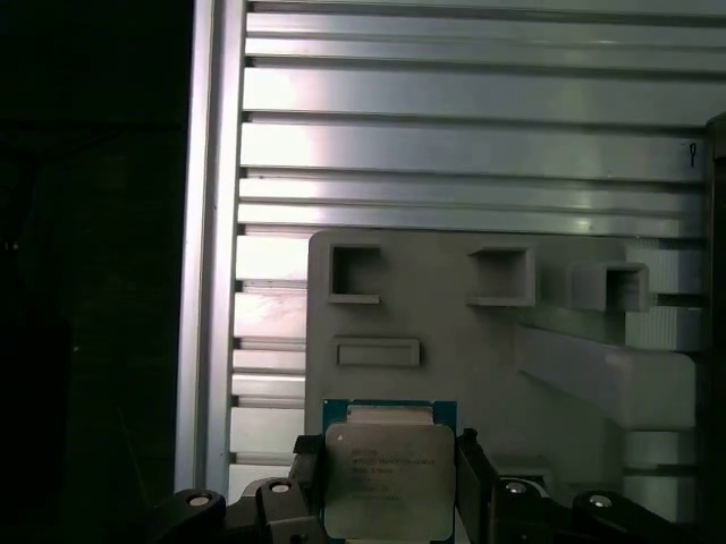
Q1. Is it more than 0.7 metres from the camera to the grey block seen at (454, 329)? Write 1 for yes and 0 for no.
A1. 0

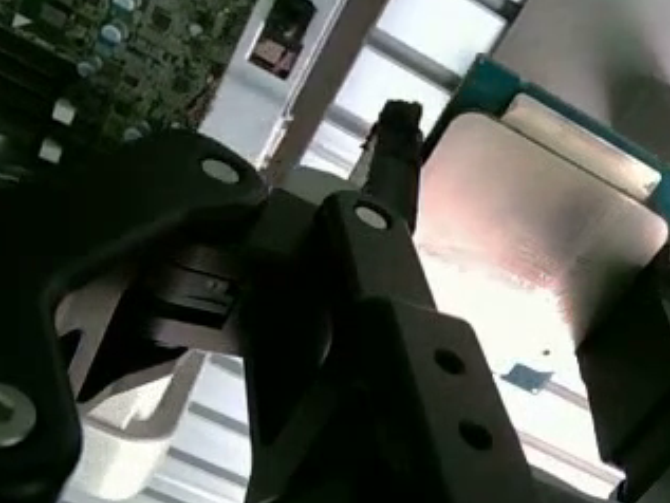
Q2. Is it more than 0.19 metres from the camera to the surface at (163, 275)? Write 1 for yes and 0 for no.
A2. 0

